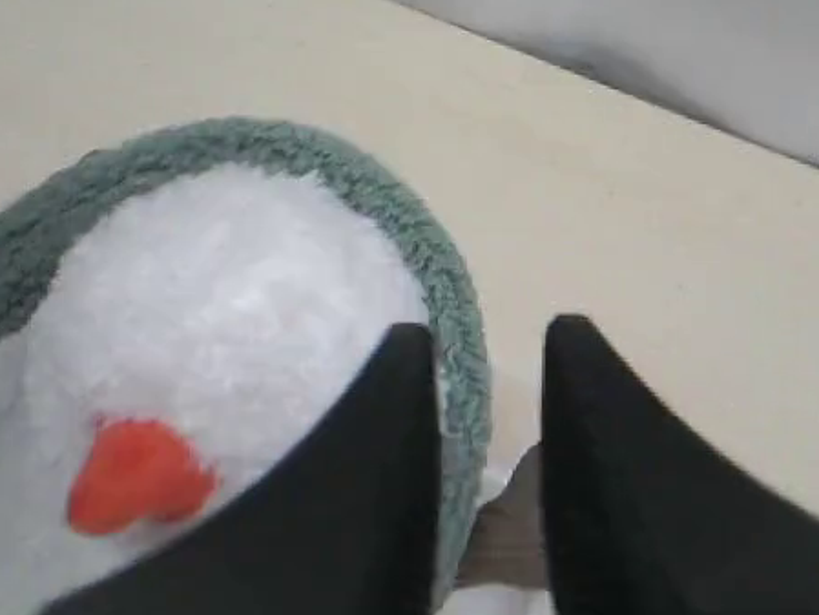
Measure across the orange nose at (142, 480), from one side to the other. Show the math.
Real size ≈ 2.0 cm
Edge pixels: (142, 420), (142, 519)
Size in the image = 519 - 420 = 99 px
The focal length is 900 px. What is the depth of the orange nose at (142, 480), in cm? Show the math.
Depth = focal length * real size / size in the image = 900 * 2.0 / 99 = 18.2 cm
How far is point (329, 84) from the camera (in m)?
0.451
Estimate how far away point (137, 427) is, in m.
0.180
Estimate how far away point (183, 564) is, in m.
0.062
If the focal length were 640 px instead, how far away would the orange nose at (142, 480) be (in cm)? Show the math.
Depth = focal length * real size / size in the image = 640 * 2.0 / 99 = 12.9 cm
